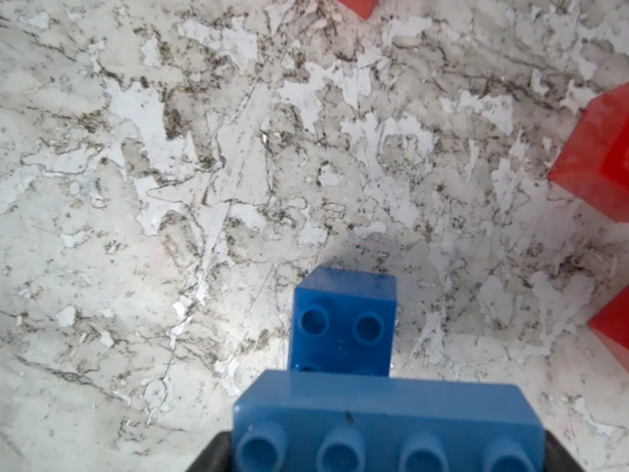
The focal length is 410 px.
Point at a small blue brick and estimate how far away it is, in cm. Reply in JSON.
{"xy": [346, 302], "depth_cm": 11.5}
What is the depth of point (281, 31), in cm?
15.7
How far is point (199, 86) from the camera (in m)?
0.16
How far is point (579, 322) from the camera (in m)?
0.16
